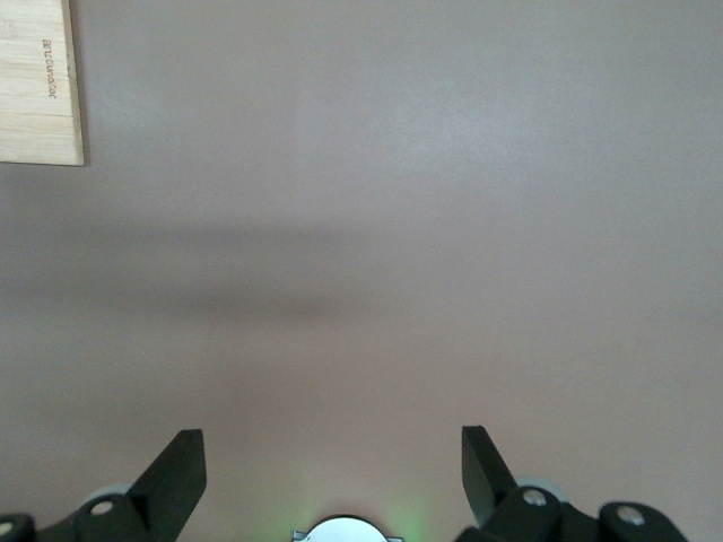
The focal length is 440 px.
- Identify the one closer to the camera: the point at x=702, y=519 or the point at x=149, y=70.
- the point at x=149, y=70
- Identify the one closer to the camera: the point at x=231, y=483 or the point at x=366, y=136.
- the point at x=366, y=136
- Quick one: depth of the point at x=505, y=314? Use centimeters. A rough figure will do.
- 63 cm, roughly.
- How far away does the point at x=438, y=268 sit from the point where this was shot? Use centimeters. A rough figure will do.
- Maybe 62 cm.
